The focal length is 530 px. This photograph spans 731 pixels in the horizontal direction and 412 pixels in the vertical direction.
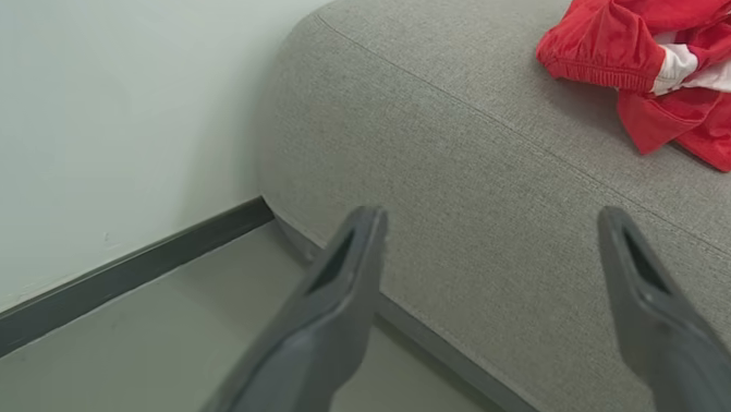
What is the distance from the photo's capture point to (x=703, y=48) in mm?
320

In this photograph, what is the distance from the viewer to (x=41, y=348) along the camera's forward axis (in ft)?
1.860

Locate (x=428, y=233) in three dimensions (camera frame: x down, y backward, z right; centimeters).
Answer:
(2.4, -45.7, 5.6)

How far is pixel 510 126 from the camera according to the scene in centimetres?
40.2

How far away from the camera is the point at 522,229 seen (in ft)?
1.295

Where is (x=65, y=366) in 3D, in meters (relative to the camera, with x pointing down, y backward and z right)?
(0.151, -0.554, -0.275)

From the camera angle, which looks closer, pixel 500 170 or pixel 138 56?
pixel 500 170

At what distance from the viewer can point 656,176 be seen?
357 mm

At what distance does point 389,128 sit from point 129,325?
0.350m

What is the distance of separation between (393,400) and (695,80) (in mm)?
430

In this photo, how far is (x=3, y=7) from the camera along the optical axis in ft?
1.345

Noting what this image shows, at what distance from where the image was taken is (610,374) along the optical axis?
0.381 m

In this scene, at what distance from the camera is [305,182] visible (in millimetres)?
543

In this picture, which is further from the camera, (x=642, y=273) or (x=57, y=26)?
(x=57, y=26)

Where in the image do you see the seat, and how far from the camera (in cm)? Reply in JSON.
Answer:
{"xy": [496, 116], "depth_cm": 40.9}

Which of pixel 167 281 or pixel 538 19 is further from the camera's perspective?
pixel 167 281

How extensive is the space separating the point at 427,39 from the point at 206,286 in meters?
0.376

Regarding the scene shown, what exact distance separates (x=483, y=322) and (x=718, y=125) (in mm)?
251
